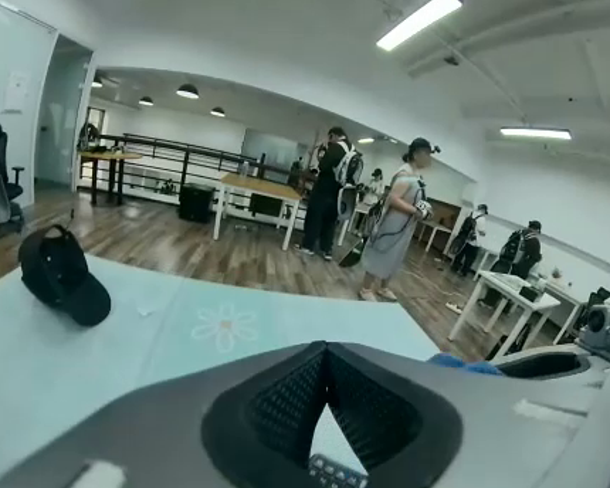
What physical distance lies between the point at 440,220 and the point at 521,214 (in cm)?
207.7

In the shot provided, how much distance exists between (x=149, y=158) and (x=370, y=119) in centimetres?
410.3

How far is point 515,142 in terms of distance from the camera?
3.110 meters

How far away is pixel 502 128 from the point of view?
2462mm

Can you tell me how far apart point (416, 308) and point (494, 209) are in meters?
3.570

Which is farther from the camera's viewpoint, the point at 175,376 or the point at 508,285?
the point at 508,285

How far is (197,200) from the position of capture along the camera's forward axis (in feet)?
9.164

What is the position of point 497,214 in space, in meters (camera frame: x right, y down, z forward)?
(4.172, -0.618, 3.586)

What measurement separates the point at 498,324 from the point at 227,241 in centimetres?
376.5

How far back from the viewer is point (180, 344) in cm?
36.6

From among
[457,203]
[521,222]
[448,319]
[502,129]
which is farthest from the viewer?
[457,203]

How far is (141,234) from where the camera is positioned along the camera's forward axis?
2.121 m

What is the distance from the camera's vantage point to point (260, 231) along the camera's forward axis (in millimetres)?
3186

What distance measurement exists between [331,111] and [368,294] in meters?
2.898

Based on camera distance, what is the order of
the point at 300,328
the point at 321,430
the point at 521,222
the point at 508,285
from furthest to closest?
the point at 521,222 > the point at 508,285 > the point at 300,328 > the point at 321,430

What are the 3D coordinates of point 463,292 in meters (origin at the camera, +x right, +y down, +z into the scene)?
(2.582, 0.832, 2.934)

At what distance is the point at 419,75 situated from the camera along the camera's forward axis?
112.94 inches

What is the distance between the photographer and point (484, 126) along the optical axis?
3.414 m

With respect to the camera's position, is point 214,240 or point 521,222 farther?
point 521,222

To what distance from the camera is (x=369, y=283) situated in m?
2.195

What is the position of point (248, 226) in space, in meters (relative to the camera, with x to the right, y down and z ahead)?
(-0.877, -0.275, 3.295)

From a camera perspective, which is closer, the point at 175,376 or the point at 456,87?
the point at 175,376

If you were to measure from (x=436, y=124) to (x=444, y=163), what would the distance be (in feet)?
2.914
